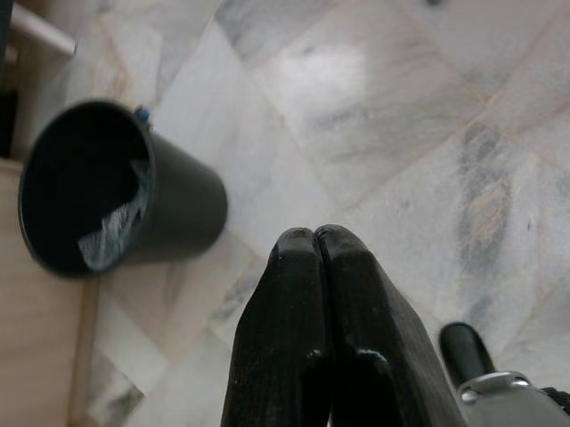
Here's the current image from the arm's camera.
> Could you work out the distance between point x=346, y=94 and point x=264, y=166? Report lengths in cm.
22.7 centimetres
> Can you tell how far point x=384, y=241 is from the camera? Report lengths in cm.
67.3 centimetres
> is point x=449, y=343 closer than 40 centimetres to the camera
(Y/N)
N
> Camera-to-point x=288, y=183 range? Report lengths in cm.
75.9 centimetres
